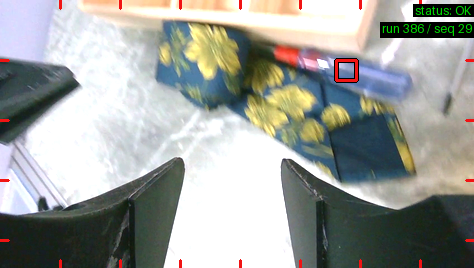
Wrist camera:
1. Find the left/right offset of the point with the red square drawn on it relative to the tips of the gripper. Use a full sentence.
Laterally, the point with the red square drawn on it lies away from the gripper tips by 84 mm right.
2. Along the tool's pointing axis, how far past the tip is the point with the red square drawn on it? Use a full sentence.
In the gripper's forward direction, the gap from the tips to the point with the red square drawn on it measures 70 mm.
